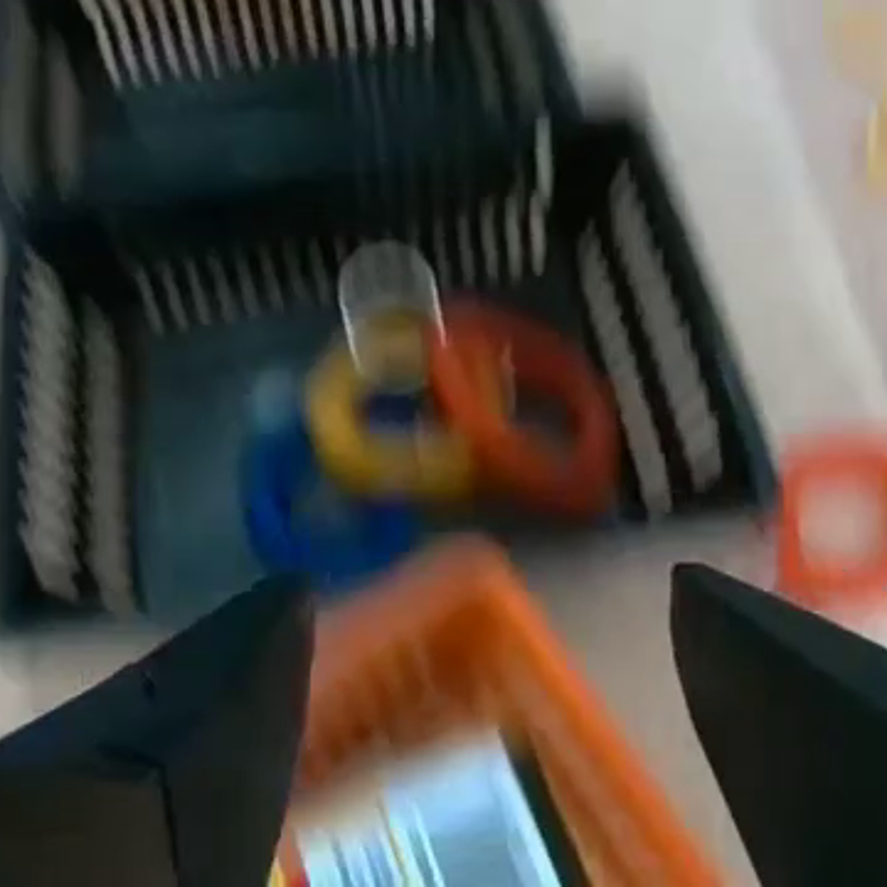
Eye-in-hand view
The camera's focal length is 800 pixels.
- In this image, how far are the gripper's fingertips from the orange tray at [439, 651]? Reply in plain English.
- Distance from the claw tips to the orange tray at [439, 651] is estimated at 4.4 centimeters.
